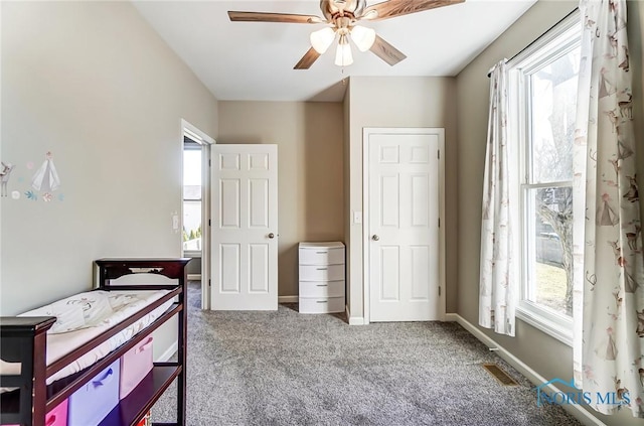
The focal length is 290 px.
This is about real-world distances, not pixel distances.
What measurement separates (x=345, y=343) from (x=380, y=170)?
1712 millimetres

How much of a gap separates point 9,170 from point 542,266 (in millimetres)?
2941

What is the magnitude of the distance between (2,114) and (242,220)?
2.40 meters

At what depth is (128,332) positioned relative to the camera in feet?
3.55

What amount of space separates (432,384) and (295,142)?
2.90m

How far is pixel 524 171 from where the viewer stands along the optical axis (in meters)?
2.13

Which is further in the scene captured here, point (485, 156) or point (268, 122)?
point (268, 122)

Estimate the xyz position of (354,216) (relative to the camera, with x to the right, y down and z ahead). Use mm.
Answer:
(341, 31, 3000)

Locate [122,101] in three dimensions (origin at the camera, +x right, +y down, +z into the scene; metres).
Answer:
(-1.23, -0.69, 1.77)

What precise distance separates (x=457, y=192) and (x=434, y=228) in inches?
17.3

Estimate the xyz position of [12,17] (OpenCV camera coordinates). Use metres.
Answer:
(-1.19, -0.75, 1.10)

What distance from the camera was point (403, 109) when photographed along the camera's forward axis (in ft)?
9.86

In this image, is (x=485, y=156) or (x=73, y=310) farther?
(x=485, y=156)

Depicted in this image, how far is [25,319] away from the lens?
2.34 feet

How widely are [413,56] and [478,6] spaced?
2.28ft

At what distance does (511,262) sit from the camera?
2.08 meters

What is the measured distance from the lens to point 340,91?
337 cm

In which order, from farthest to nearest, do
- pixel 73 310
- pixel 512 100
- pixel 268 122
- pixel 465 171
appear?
pixel 268 122 > pixel 465 171 > pixel 512 100 > pixel 73 310

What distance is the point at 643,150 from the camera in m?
1.29

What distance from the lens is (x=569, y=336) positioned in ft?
5.52

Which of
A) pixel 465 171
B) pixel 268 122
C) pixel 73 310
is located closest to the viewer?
pixel 73 310

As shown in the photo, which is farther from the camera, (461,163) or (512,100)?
(461,163)

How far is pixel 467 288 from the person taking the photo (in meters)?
2.84
